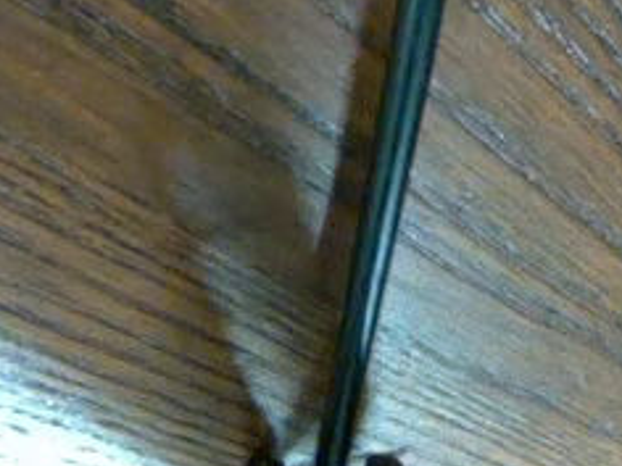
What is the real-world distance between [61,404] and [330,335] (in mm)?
26

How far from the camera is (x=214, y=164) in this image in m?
0.07

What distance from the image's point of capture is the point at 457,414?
0.10 m

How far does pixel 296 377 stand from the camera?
8.9 cm

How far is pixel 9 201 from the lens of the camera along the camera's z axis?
0.213 ft

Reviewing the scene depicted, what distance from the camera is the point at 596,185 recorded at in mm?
85

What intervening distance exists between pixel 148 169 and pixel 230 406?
32 mm

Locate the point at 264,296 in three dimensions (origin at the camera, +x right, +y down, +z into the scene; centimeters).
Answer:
(-0.4, 0.6, 8.0)

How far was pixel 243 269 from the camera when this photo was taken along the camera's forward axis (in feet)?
0.25

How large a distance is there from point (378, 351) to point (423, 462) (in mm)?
25

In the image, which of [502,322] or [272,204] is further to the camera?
[502,322]

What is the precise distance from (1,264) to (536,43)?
4.7 cm

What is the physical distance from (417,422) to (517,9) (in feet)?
0.17

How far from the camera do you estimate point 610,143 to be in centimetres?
8.2

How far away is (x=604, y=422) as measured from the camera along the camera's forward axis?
0.382ft

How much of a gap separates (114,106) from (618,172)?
0.166 ft

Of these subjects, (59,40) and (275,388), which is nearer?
(59,40)

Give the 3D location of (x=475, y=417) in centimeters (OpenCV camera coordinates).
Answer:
(2.0, 2.2, 10.5)

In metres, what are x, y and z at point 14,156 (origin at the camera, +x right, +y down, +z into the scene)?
(-0.021, -0.006, 0.062)

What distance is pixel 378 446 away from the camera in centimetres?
10.2
